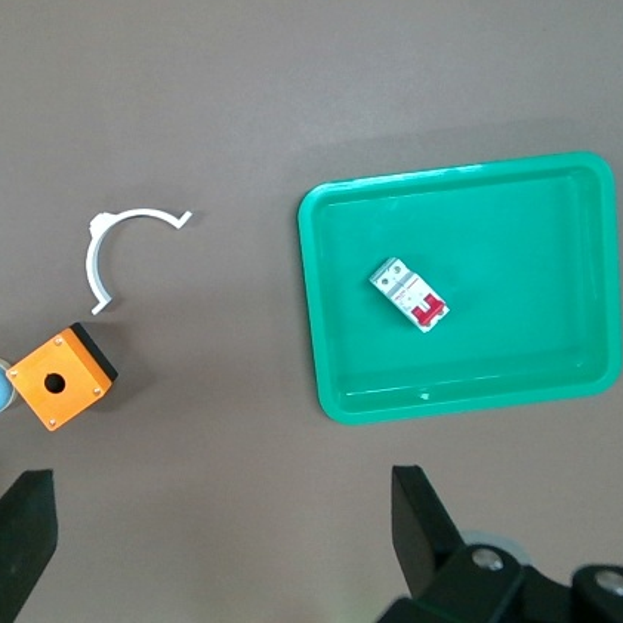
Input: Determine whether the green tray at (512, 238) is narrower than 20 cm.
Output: No.
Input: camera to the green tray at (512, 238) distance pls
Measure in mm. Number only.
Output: 622
